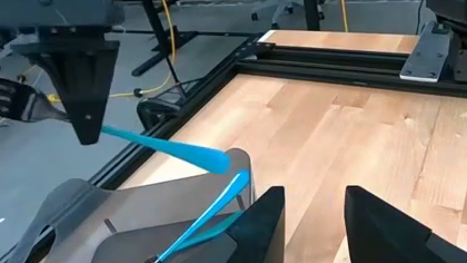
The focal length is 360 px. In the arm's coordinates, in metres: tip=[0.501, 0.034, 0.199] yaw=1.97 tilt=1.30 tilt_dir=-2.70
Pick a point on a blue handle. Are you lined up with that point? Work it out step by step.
Blue handle: at (240, 179)
Spot straight below the gripper: below the image
Error right in the image ≈ -0.072 m
Error up in the image ≈ 0.177 m
Image right, in the arm's axes = (cos(yaw), sin(yaw)) = (cos(1.97), sin(1.97)) = (-0.389, 0.921)
Image up, in the arm's axes = (-sin(yaw), cos(yaw)) = (-0.921, -0.389)
Move = error right × image right + error up × image up = -0.072 × (-0.389, 0.921) + 0.177 × (-0.921, -0.389) = (-0.135, -0.135) m
New position = tip + move = (0.501, 0.034) + (-0.135, -0.135) = (0.366, -0.101) m
Distance to move = √((-0.135)² + (-0.135)²) = 0.191 m
Lined up (within 0.02 m)? 0.191 ≥ 0.02, so no
